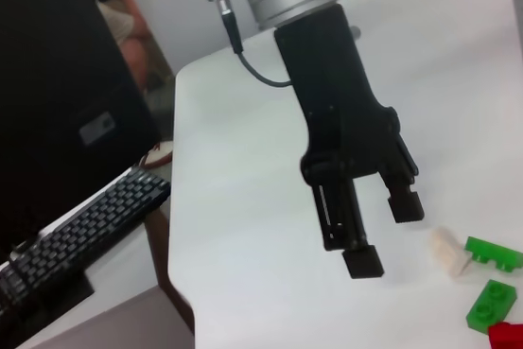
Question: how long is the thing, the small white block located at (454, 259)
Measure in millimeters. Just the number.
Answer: 33

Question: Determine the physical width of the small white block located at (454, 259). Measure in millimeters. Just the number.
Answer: 18

